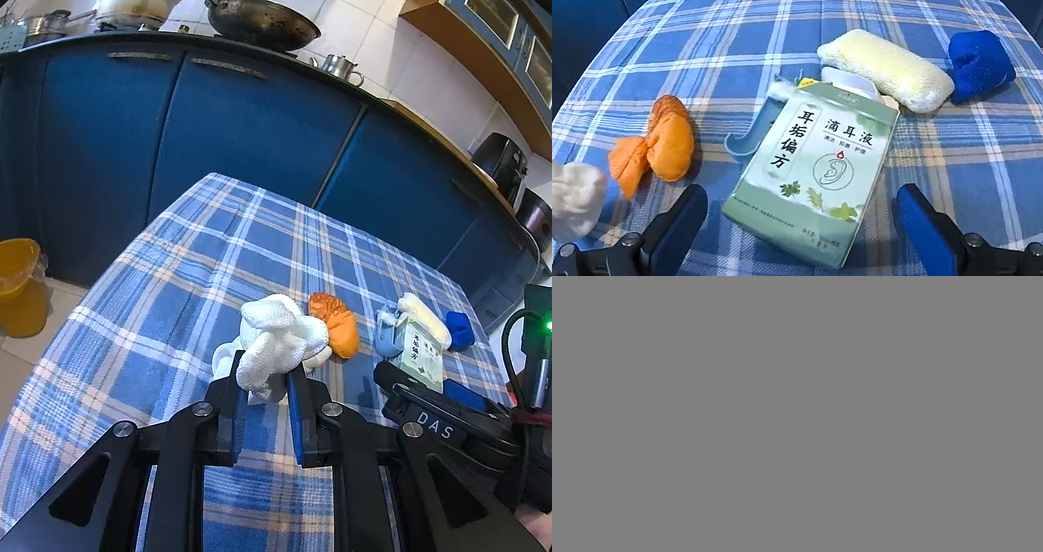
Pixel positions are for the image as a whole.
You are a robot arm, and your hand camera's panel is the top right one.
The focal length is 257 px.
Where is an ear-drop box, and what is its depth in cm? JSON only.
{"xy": [814, 181], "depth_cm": 10.6}
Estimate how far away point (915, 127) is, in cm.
15.0
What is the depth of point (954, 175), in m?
0.127
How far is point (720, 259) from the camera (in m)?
0.110
